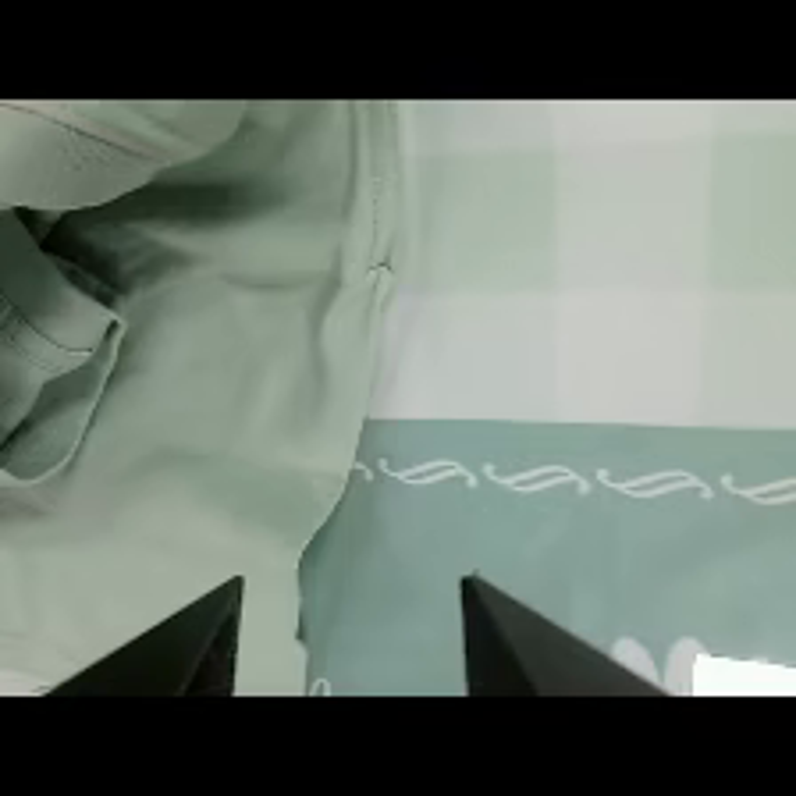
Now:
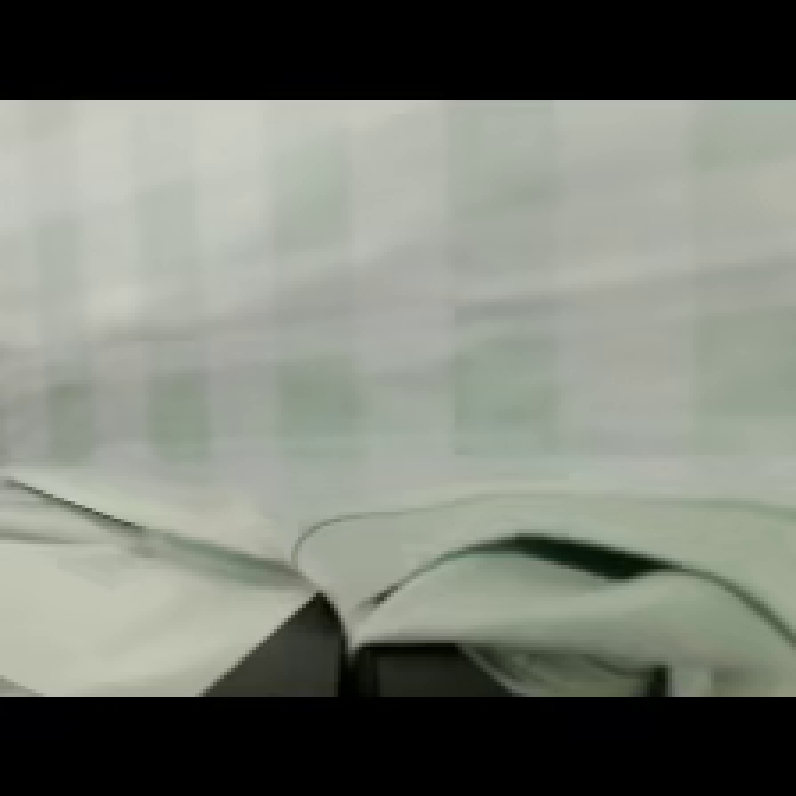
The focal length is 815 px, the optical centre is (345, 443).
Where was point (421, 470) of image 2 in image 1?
out of view
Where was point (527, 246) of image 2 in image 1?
out of view
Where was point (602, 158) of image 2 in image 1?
out of view
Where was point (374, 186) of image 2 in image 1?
out of view
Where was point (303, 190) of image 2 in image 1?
out of view
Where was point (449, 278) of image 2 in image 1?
out of view
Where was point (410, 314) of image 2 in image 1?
out of view
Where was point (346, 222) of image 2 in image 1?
out of view
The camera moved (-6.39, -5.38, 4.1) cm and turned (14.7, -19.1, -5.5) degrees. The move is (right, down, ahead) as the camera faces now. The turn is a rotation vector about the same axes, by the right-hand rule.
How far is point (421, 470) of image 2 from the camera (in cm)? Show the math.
Same point in image 1: out of view, so can't triangulate
Depth by eye ≈ 29.3 cm
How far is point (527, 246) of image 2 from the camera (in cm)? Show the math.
Same point in image 1: out of view, so can't triangulate
Depth by eye ≈ 25.8 cm
